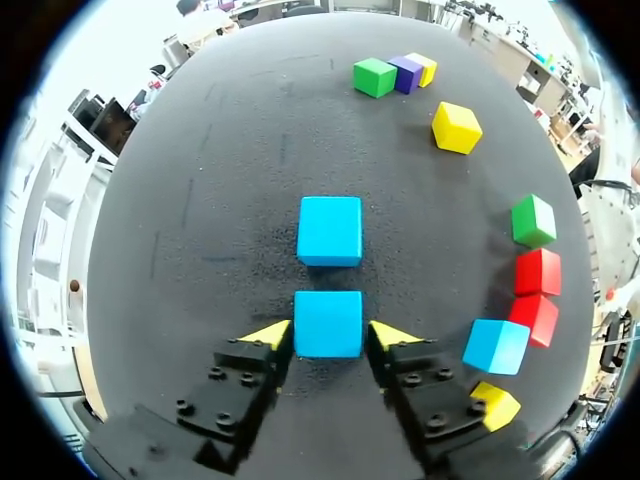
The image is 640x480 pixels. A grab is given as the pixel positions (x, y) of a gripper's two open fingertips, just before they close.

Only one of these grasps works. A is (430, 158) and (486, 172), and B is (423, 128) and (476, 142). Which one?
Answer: B

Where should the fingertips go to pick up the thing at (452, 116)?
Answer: [[426, 116], [474, 157]]

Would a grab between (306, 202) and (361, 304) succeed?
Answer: No

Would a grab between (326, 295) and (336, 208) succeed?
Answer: No

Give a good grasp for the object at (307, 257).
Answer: [[287, 239], [377, 239]]

